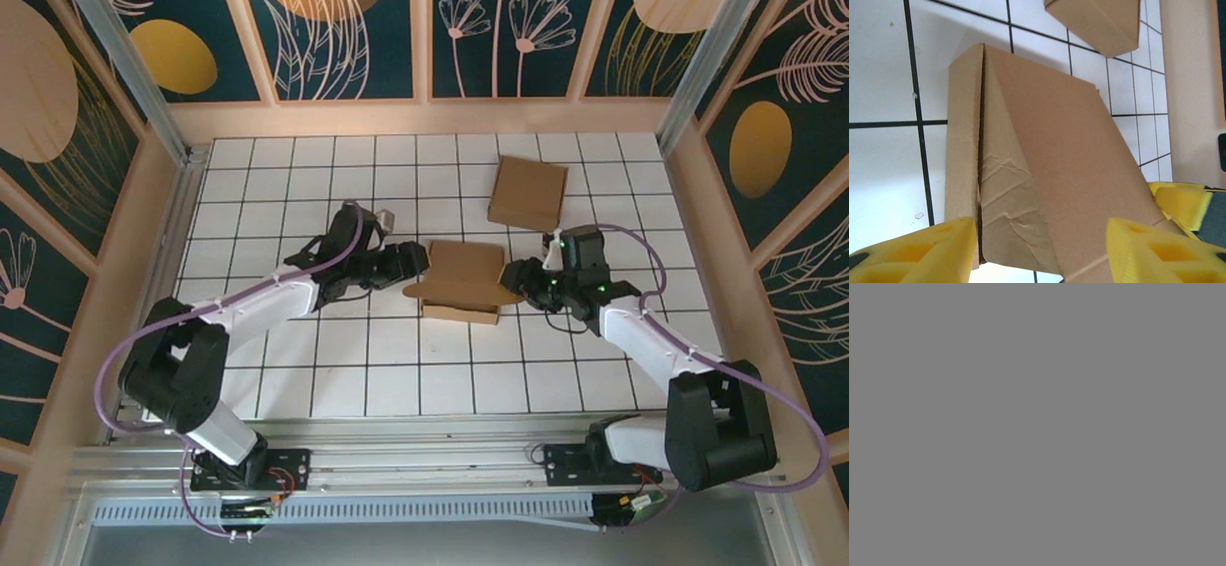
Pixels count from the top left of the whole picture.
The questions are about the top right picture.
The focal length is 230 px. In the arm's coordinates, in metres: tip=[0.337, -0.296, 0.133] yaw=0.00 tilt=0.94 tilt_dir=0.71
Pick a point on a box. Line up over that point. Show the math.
Box: at (1055, 153)
Spot straight below the gripper: (925, 197)
Error right in the picture ~ 0.051 m
Error up in the picture ~ 0.033 m
Picture right, in the arm's axes = (cos(yaw), sin(yaw)) = (cos(0.00), sin(0.00)) = (1.000, 0.000)
Picture up, in the arm's axes = (-sin(yaw), cos(yaw)) = (0.000, 1.000)
Move = error right * picture right + error up * picture up = 0.051 * (1.000, 0.000) + 0.033 * (0.000, 1.000) = (0.051, 0.033) m
Goal = tip + move = (0.337, -0.296) + (0.051, 0.033) = (0.388, -0.263) m
Length of the move = sqrt(0.051**2 + 0.033**2) = 0.061 m
Lined up already (within 0.02 m)? 0.061 >= 0.02, so no
